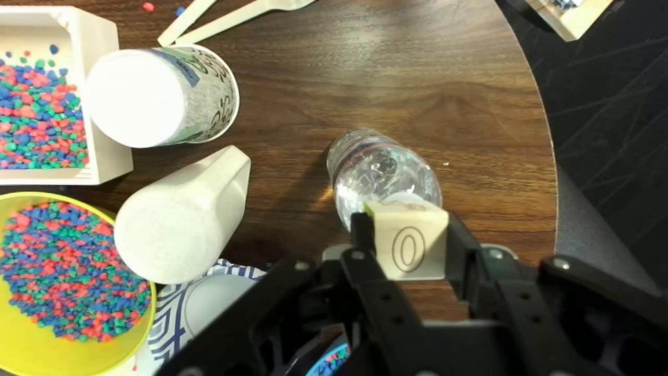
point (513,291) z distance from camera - 0.10 m.
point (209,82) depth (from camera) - 0.29 m.
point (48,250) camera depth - 0.36 m.
